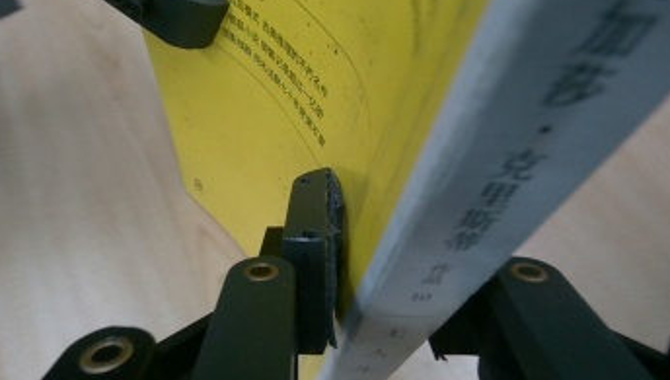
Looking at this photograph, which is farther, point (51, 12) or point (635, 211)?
point (51, 12)

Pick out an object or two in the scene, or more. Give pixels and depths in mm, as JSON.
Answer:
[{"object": "book", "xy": [291, 69], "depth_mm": 114}]

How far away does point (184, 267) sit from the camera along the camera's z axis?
223mm

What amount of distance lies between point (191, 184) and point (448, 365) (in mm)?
156

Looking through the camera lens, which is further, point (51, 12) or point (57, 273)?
point (51, 12)

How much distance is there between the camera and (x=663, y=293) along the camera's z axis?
7.71 inches

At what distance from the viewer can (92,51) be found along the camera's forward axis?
11.36 inches

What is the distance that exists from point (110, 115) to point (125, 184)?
0.172 ft

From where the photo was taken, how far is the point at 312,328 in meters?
0.076

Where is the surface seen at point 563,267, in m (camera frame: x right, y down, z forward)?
(0.110, 0.037, 0.204)

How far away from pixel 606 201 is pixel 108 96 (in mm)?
299

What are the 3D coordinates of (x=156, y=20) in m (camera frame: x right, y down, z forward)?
(-0.051, -0.049, 0.119)

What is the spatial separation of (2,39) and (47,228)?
16.5 cm

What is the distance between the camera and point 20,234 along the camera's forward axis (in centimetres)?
24.0

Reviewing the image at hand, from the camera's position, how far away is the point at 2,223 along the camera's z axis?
24.4 centimetres

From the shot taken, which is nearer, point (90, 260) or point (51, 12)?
point (90, 260)

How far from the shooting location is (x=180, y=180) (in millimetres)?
243

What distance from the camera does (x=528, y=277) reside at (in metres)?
0.071
